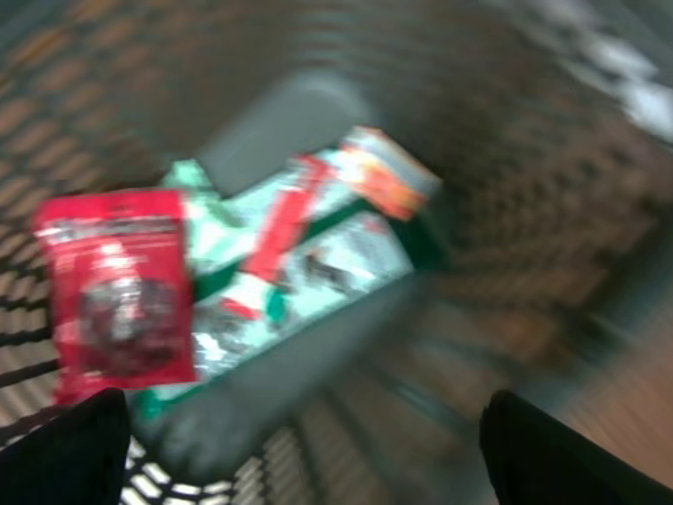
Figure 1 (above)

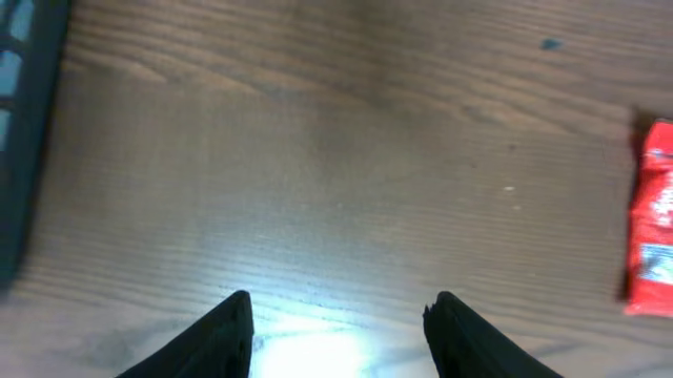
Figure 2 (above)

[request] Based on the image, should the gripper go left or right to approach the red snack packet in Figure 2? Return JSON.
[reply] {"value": "right"}
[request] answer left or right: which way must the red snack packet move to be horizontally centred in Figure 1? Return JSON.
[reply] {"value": "right"}
